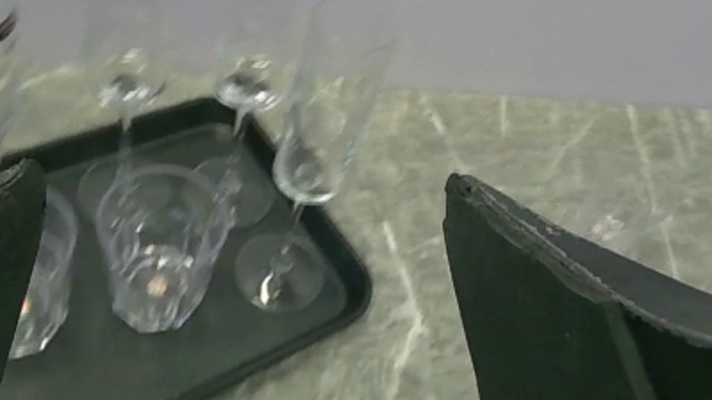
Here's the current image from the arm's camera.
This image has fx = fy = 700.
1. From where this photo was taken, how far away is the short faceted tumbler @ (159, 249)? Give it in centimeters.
51.4 centimeters
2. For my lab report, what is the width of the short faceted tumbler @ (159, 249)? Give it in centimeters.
8.5 centimeters
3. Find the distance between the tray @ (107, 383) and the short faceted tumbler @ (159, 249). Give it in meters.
0.099 meters
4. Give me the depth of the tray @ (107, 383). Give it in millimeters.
456 millimeters
